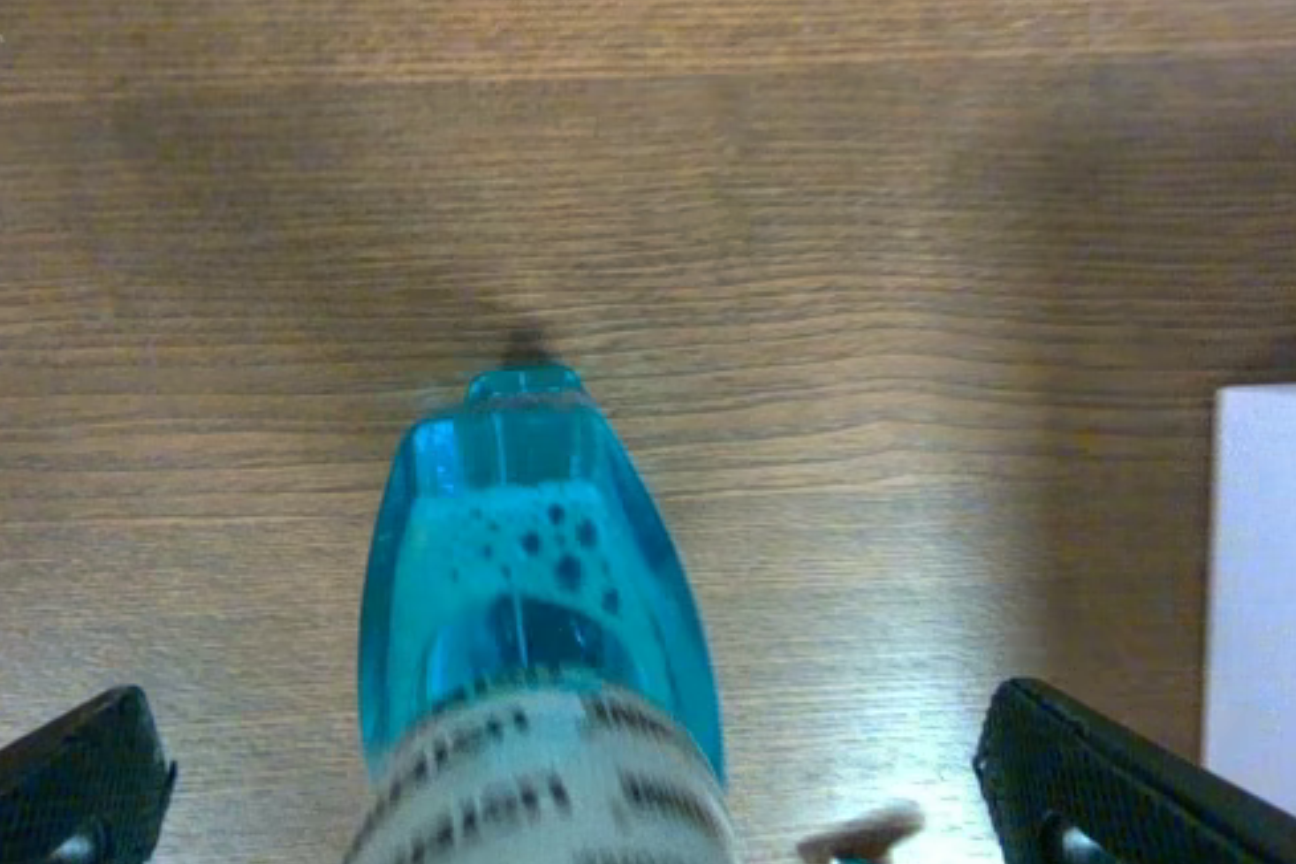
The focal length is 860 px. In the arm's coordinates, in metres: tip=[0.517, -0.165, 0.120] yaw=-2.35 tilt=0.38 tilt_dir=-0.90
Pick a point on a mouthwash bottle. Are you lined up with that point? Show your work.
Mouthwash bottle: at (536, 685)
Going straight down, the gripper lands at: (554, 519)
Gap right in the picture ≈ -0.004 m
Gap up in the picture ≈ 0.014 m (as if seen from straight overhead; perspective puts the point's pixel below the landing spot)
Picture right, in the arm's axes = (cos(yaw), sin(yaw)) = (cos(-2.35), sin(-2.35)) = (-0.703, -0.711)
Picture up, in the arm's axes = (-sin(yaw), cos(yaw)) = (0.711, -0.703)
Move = gap right × picture right + gap up × picture up = -0.004 × (-0.703, -0.711) + 0.014 × (0.711, -0.703) = (0.013, -0.007) m
Goal = tip + move = (0.517, -0.165) + (0.013, -0.007) = (0.530, -0.172) m
Length of the move = √(0.013² + (-0.007)²) = 0.015 m
Lined up (within 0.02 m)? 0.015 < 0.02, so yes
